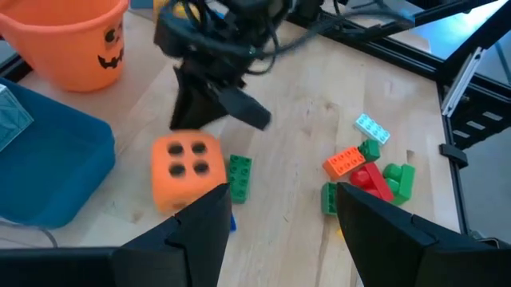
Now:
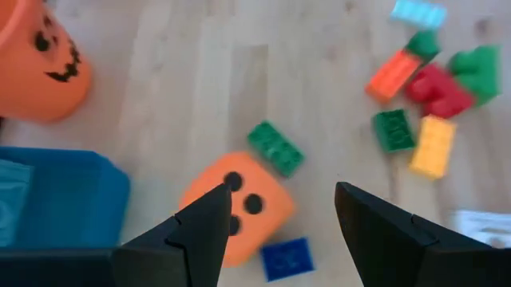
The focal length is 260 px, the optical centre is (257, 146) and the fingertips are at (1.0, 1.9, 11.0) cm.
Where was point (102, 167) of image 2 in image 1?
[104, 142]
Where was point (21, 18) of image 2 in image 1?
[110, 17]
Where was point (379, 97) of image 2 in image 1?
[332, 172]
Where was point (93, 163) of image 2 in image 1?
[97, 136]
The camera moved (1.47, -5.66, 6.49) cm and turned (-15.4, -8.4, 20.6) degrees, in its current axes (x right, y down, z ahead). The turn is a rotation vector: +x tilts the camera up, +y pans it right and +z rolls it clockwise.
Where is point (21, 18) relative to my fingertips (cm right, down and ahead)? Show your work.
Same point in image 1: (110, 17)
Lens distortion: small
Without the rotation = (110, 17) rotated by (15.4, 8.4, -20.6) degrees = (89, -4)
Parallax in x = 89 - 21 = 68 px
Pixels from centre = 89 - 257 = -168 px
Depth = (focal length × move right - pixels from centre × move ahead) / parallax = (260 × 1.47 - (-168) × 6.49) / 68 = (382.2 - (-1090.32)) / 68 = 1472.52 / 68 = 21.7 cm
Right of the camera ≈ -19.9 cm
Down from the camera ≈ -10.7 cm
Offset = (right, down, depth) - fingertips = (-19.9, -10.7, 21.7) - (1.0, 1.9, 11.0) = (-20.9, -12.6, 10.7) cm
Would the fingertips close on that exact spot? no
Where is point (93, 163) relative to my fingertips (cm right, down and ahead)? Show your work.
Same point in image 1: (97, 136)
Lens distortion: small
Without the rotation = (97, 136) rotated by (15.4, 8.4, -20.6) degrees = (137, 117)
Parallax in y = 117 - 163 = -46 px
Pixels from centre = 117 - 146 = -29 px
Depth = (focal length × move down - pixels from centre × move ahead) / parallax = (260 × (-5.66) - (-29) × 6.49) / (-46) = (-1471.6 - (-188.21)) / (-46) = -1283.39 / (-46) = 27.9 cm
Right of the camera ≈ -17.9 cm
Down from the camera ≈ 1.8 cm
Offset = (right, down, depth) - fingertips = (-17.9, 1.8, 27.9) - (1.0, 1.9, 11.0) = (-18.9, -0.1, 16.9) cm
Would the fingertips close on that exact spot? no
